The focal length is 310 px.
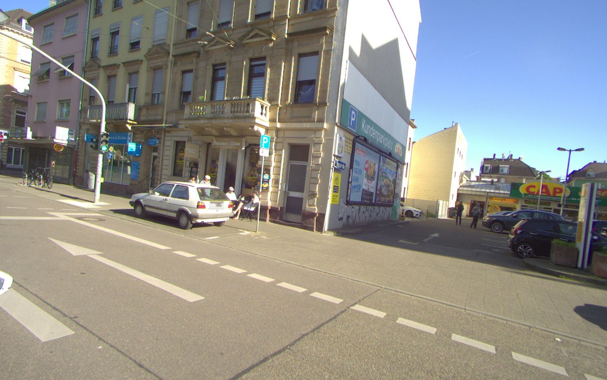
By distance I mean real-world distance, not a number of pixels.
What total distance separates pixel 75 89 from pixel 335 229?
22.1 metres

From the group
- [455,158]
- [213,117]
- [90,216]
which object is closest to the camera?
[90,216]

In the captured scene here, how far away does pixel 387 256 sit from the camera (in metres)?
9.19

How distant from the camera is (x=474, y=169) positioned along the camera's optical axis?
71006 millimetres

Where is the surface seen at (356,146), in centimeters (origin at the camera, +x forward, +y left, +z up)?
(1378, -226, 220)

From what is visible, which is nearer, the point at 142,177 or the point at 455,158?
the point at 142,177

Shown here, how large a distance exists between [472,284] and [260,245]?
5.40 metres

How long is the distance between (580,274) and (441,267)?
3.86 meters

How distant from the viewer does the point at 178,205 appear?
10039mm

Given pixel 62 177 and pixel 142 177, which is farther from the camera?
pixel 62 177

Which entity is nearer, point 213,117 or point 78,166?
point 213,117

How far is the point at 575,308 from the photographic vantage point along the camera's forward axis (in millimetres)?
6101

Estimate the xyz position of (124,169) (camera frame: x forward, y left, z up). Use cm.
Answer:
(1969, 1141, 175)

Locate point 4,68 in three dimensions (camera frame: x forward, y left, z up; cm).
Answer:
(3557, 3421, 1426)

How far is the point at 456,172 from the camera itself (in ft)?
148

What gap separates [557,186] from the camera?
41803mm

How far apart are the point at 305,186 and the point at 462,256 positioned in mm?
6181

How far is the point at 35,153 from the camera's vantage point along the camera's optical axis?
2601cm

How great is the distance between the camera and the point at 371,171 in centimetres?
1601

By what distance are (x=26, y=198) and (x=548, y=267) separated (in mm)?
19646

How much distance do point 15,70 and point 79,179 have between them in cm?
2615

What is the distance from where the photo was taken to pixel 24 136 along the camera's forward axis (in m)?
23.8

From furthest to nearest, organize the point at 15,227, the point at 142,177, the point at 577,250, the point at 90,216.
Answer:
the point at 142,177 > the point at 90,216 > the point at 577,250 > the point at 15,227
